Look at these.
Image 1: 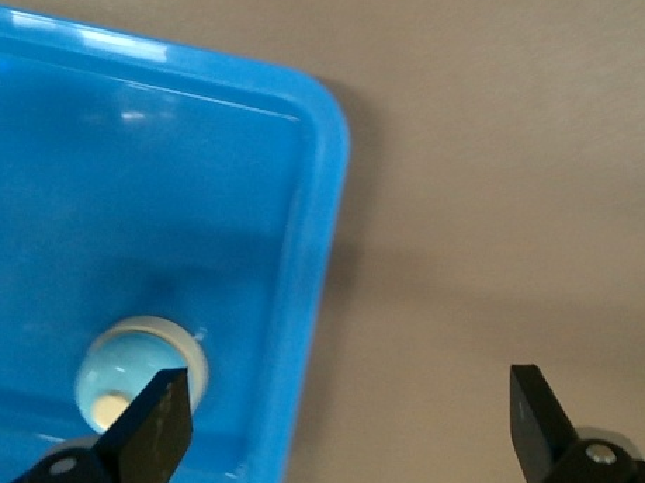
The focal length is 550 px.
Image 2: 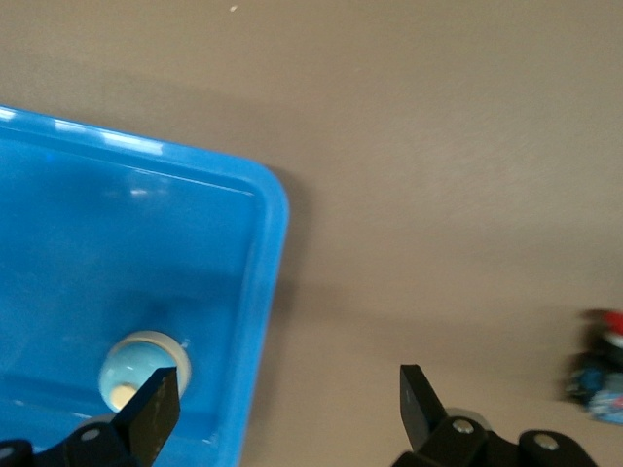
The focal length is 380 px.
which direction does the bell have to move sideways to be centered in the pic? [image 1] right
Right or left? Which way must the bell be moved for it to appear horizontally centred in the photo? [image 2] right
